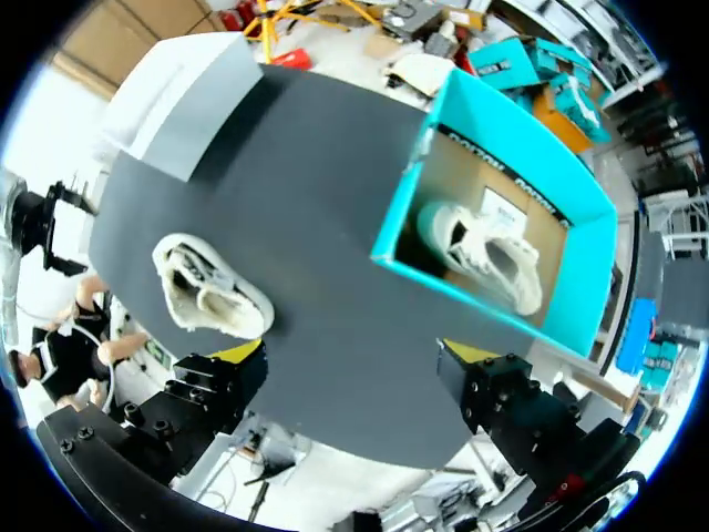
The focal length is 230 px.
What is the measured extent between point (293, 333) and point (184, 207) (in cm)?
32.6

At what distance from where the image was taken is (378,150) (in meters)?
0.368

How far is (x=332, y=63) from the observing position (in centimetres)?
105.1

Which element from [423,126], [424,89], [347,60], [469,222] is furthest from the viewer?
[347,60]

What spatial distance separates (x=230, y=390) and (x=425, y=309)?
13.60 inches

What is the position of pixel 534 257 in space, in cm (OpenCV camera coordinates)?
(26.3, -0.8, 26.9)

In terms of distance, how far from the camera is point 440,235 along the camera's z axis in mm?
314

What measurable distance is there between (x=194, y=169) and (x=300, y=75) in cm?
29.2

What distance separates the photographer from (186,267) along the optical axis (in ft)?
0.922

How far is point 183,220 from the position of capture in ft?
1.211

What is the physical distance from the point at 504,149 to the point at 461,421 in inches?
20.96

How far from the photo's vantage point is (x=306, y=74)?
1.205 ft

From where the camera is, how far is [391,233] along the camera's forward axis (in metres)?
0.238

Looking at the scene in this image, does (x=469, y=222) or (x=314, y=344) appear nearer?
(x=469, y=222)

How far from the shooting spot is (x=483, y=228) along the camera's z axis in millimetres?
285

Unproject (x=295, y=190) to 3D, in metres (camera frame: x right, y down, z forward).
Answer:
(-0.098, -0.121, 0.369)

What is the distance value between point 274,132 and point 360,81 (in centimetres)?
106.1

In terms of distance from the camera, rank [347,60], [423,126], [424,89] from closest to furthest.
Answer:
[423,126], [424,89], [347,60]

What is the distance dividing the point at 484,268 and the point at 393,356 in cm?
20.5

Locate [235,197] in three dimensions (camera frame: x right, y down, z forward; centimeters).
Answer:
(-21.1, -11.6, 37.0)

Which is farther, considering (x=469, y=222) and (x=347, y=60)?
(x=347, y=60)

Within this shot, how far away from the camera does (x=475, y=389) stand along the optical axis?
0.068 meters
